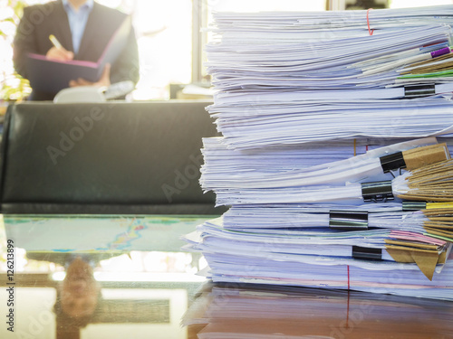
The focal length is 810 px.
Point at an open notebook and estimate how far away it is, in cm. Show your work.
Pixel: (74, 68)
Endpoints: (30, 83), (126, 42)
Size in the image = √((126 − 30)² + (83 − 42)²) = 104 px
Physical size ≈ 36.2 cm
Depth = focal length × physical size / size in the image = 810 × 36.2 / 104 = 281.9 cm
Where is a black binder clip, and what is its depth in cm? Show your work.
Pixel: (348, 220)
Endpoints: (329, 220), (367, 221)
Size in the image = √((367 − 329)² + (221 − 220)²) = 38 px
Physical size ≈ 4.2 cm
Depth = focal length × physical size / size in the image = 810 × 4.2 / 38 = 89.5 cm
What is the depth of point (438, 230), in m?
0.879
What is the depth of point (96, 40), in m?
3.499
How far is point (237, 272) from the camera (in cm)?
90.7
